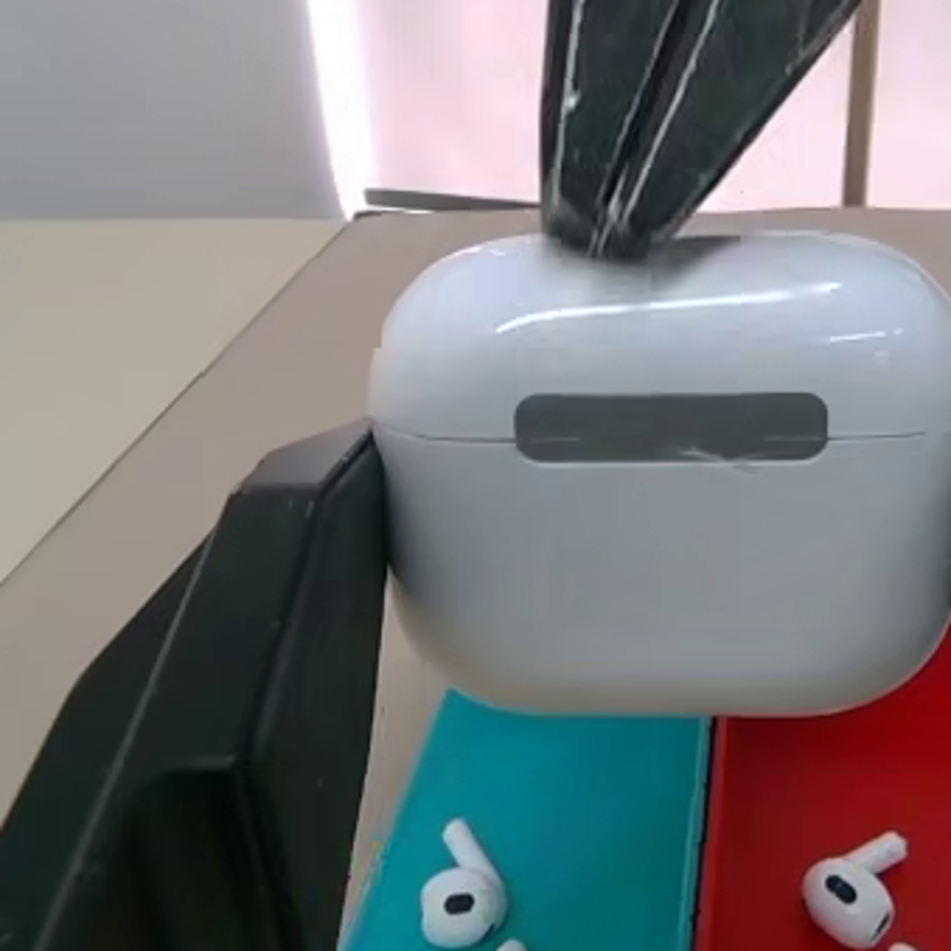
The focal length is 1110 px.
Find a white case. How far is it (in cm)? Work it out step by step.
Location: (677, 475)
Endpoints: (671, 245), (671, 711)
Span in pixels = 711 - 245 = 466 px
Physical span ≈ 4.0 cm
Distance from the camera = focal length × physical span / span in pixels = 1110 × 4.0 / 466 = 9.5 cm
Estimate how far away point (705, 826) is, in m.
0.23
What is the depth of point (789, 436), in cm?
8.8
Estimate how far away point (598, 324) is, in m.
0.09
